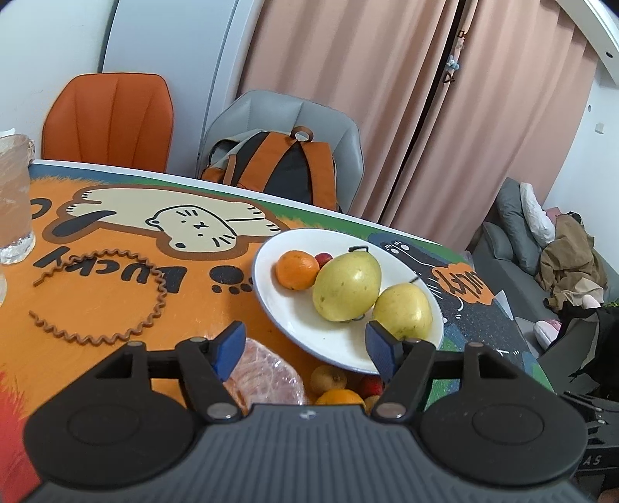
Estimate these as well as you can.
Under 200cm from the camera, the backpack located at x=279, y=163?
Yes.
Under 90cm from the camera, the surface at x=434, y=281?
Yes.
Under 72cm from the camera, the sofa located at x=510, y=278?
No.
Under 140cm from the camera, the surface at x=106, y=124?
Yes.
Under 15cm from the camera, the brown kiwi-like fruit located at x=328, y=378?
No.
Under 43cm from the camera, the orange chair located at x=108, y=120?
No.
